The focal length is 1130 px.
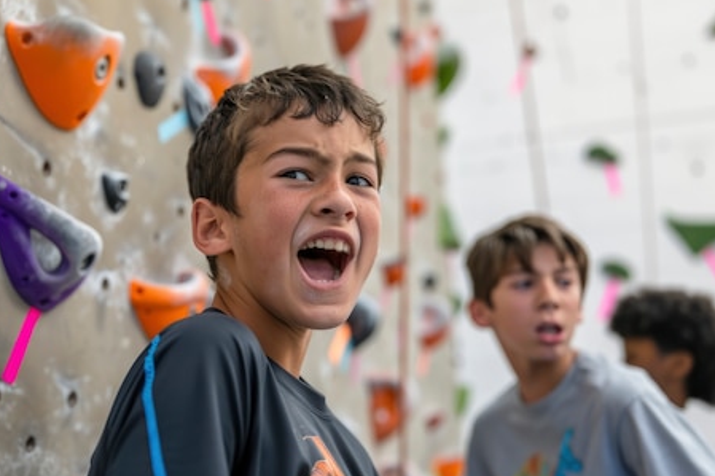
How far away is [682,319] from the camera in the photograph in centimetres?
193

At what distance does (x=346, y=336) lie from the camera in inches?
85.9

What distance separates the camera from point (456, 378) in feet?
11.8

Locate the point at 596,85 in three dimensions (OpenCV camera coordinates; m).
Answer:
(0.77, -0.50, 3.68)

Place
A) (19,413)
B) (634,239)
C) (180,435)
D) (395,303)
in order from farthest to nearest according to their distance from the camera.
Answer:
(634,239)
(395,303)
(19,413)
(180,435)

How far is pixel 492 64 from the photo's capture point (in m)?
3.83

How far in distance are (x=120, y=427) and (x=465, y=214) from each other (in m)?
3.05

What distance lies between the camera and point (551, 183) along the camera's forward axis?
3.70m

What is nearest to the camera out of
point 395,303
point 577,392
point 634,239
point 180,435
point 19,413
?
point 180,435

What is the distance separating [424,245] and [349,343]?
110 centimetres

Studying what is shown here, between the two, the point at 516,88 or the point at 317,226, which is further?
the point at 516,88

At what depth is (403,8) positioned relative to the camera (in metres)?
2.04

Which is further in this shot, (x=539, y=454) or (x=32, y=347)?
(x=539, y=454)

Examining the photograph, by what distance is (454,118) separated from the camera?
3862 millimetres

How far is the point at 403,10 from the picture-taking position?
2.03 m

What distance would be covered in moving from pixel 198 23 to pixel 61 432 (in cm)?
68

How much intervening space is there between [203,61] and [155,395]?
936 millimetres

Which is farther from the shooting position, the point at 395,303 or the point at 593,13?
the point at 593,13

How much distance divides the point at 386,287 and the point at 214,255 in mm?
1692

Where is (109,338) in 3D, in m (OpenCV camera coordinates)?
(-0.29, 0.12, 1.31)

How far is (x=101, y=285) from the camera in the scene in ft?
4.24

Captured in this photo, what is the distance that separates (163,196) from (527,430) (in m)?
0.60

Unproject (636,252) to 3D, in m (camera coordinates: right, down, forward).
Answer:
(0.87, 0.04, 3.57)
